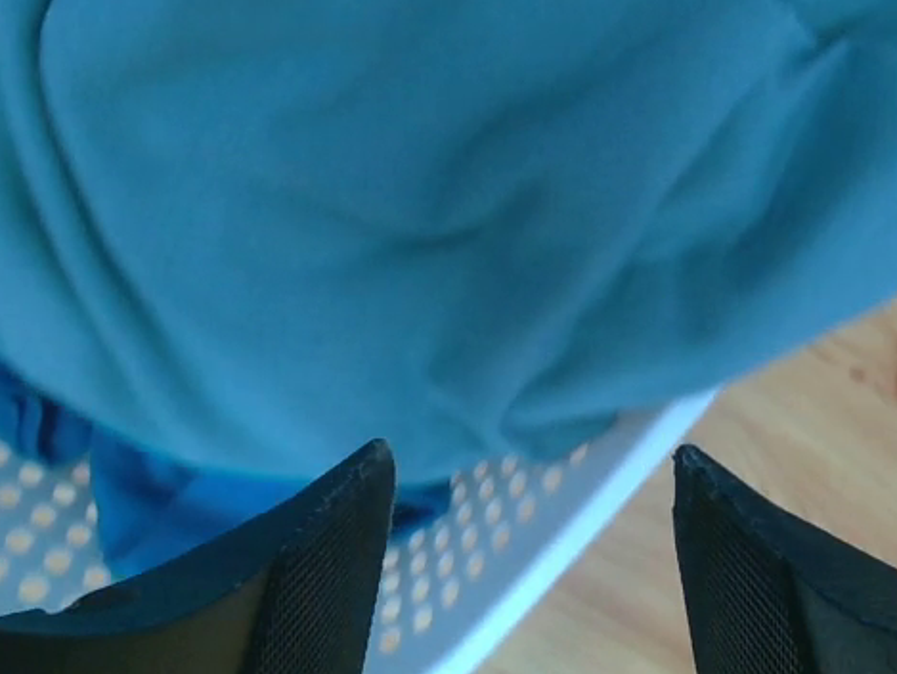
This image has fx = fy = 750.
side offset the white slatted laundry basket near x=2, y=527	left: 15.1 centimetres
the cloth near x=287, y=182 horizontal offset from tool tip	left: 5.5 centimetres
